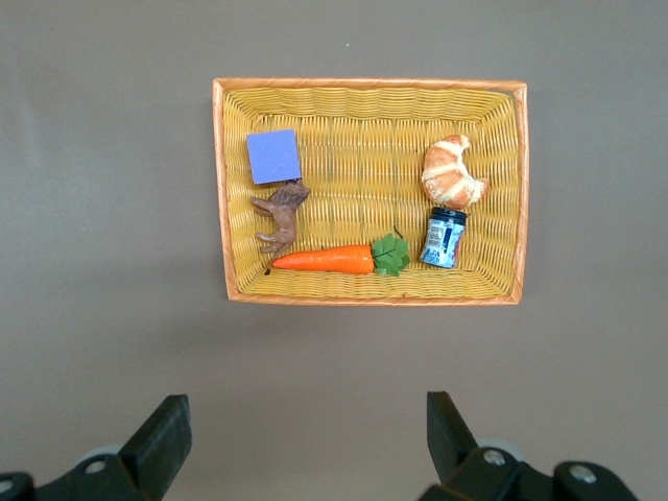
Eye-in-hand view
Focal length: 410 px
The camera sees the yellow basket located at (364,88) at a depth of 19.5 in.
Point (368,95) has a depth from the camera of 20.0 in.
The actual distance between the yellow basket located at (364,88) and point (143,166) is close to 12.8 in.
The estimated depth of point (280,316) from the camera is 23.5 in.
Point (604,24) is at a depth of 21.5 in.
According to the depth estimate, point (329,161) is 22.2 in from the camera.
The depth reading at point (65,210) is 22.7 in.
